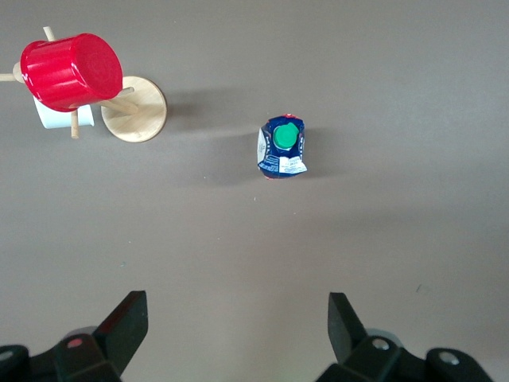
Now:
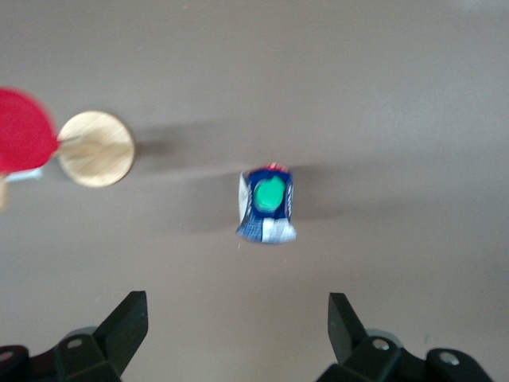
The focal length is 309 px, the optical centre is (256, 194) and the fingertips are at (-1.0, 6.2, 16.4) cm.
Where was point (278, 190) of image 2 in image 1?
[293, 133]
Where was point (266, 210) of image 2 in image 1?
[282, 149]
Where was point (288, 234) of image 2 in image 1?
[300, 169]
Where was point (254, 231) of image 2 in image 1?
[272, 167]
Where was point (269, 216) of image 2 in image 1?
[284, 155]
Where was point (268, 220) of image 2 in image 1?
[284, 158]
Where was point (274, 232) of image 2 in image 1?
[289, 168]
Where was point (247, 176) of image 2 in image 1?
[267, 124]
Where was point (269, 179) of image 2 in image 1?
[285, 124]
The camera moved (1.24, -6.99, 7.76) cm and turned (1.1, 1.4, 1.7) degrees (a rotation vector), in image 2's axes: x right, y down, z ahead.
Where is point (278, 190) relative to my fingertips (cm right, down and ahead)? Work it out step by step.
In image 1: (293, 133)
Lens distortion: small
With the camera's turn undone = (293, 133) rotated by (-1.1, -1.4, -1.7) degrees = (284, 138)
Disparity in y = 138 − 190 = -52 px
Pixels from centre = 138 − 194 = -56 px
Depth = (focal length × move down − pixels from centre × move ahead) / disparity = (309 × (-6.99) − (-56) × 7.76) / (-52) = (-2159.91 − (-434.56)) / (-52) = -1725.35 / (-52) = 33.2 cm
Right of the camera = (x − centre x) × depth / focal length = (278 − 256) × 33.2 / 309 = 2.4 cm
Down from the camera = (y − centre y) × depth / focal length = (190 − 194) × 33.2 / 309 = -0.4 cm
Offset = (right, down, depth) − fingertips = (2.4, -0.4, 33.2) − (-1.0, 6.2, 16.4) = (3.4, -6.6, 16.8) cm
Would the fingertips close on that exact spot? no
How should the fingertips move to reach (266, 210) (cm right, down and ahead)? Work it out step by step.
In image 1: (282, 149)
Lens distortion: small
With the camera's turn undone = (282, 149) rotated by (-1.1, -1.4, -1.7) degrees = (273, 154)
Disparity in y = 154 − 210 = -56 px
Pixels from centre = 154 − 194 = -40 px
Depth = (focal length × move down − pixels from centre × move ahead) / disparity = (309 × (-6.99) − (-40) × 7.76) / (-56) = (-2159.91 − (-310.4)) / (-56) = -1849.51 / (-56) = 33.0 cm
Right of the camera = (x − centre x) × depth / focal length = (266 − 256) × 33.0 / 309 = 1.1 cm
Down from the camera = (y − centre y) × depth / focal length = (210 − 194) × 33.0 / 309 = 1.7 cm
Offset = (right, down, depth) − fingertips = (1.1, 1.7, 33.0) − (-1.0, 6.2, 16.4) = (2.1, -4.5, 16.6) cm
Would the fingertips close on that exact spot? no
